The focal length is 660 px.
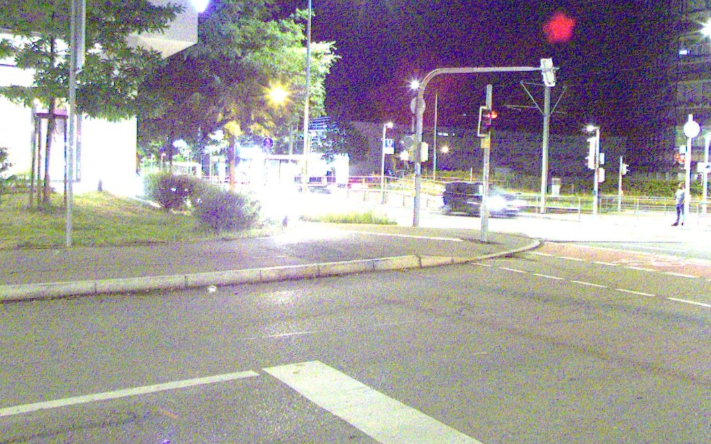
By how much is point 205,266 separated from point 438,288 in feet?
9.61

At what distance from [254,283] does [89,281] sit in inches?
77.8

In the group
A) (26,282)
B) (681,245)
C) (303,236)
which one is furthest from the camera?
(681,245)

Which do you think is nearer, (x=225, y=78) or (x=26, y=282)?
(x=26, y=282)

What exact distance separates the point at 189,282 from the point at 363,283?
217cm

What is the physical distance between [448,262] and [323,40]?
77.6 feet

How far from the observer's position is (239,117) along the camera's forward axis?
35747 mm

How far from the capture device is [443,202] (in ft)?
112

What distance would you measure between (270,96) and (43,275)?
24.4m

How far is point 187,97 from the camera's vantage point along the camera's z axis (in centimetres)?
3109

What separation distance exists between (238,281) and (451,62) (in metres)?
16.8

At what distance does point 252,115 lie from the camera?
33.7 m

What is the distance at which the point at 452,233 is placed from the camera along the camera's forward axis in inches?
595

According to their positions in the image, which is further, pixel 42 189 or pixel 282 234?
pixel 42 189

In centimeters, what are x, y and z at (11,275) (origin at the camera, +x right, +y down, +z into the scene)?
(-378, 57, 691)

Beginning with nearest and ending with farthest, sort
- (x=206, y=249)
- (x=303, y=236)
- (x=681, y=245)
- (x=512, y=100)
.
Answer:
(x=206, y=249)
(x=303, y=236)
(x=681, y=245)
(x=512, y=100)

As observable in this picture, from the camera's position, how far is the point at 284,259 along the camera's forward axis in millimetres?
9157

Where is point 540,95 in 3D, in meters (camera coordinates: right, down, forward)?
(10.61, -7.13, 39.74)

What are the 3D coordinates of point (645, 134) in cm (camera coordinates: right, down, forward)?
(3237, -964, 7899)

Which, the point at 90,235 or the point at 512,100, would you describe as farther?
the point at 512,100

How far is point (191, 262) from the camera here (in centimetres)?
843

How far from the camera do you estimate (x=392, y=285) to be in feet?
27.8

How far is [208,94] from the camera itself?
3102cm
